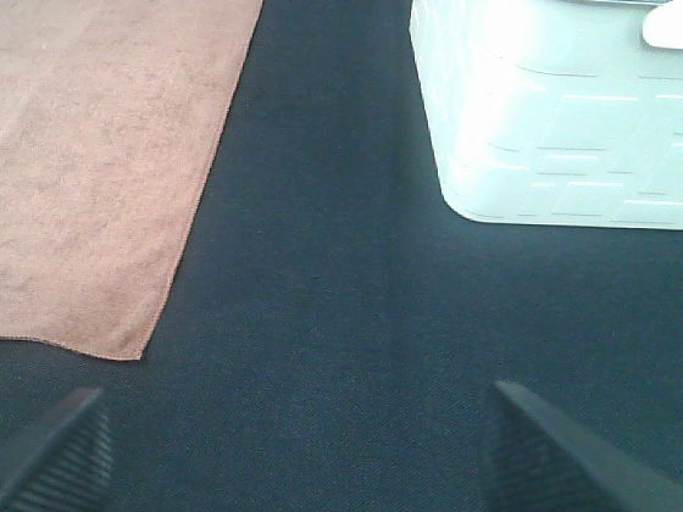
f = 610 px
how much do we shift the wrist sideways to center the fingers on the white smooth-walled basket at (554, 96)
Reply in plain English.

Best guess: 16.6 cm to the right.

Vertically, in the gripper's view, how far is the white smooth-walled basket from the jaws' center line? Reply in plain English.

3.8 cm up in the tool frame.

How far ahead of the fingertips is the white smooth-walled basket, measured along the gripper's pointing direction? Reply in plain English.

The white smooth-walled basket is 28.6 cm ahead.

